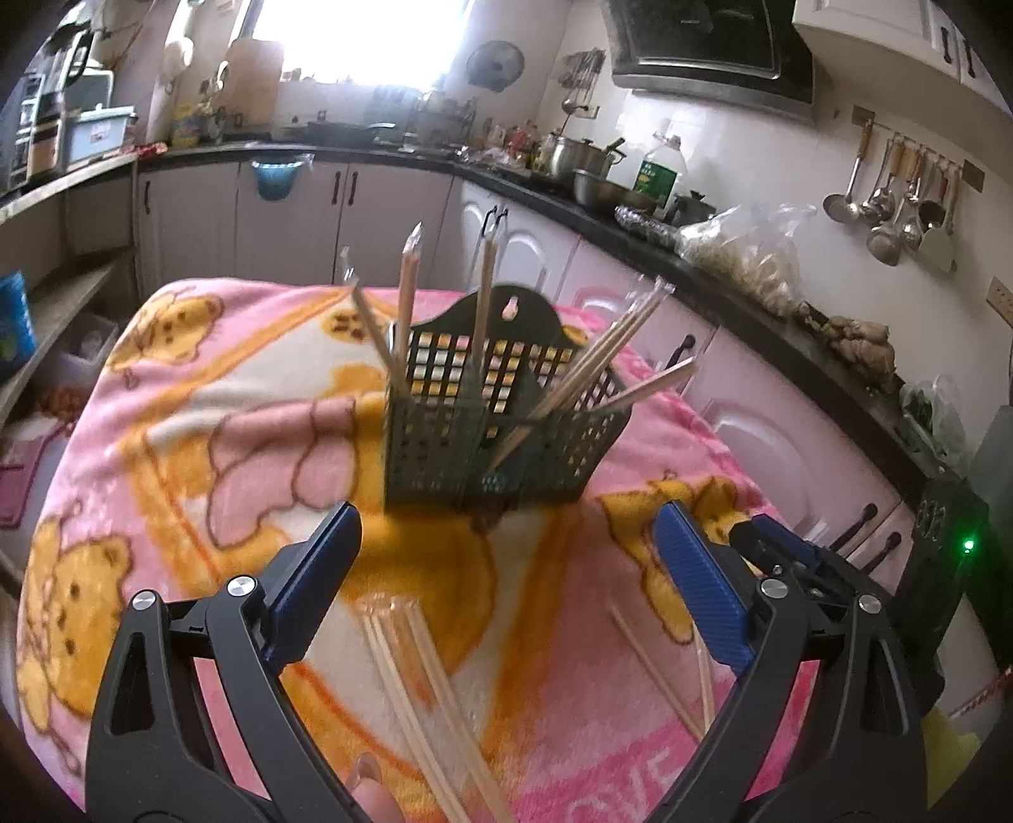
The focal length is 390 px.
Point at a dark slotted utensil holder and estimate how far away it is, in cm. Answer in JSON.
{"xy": [444, 435], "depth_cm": 25.8}
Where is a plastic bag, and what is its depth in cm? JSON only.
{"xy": [744, 244], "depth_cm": 56.3}
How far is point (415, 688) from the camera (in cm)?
18.4
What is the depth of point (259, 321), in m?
0.43
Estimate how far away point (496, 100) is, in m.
1.58
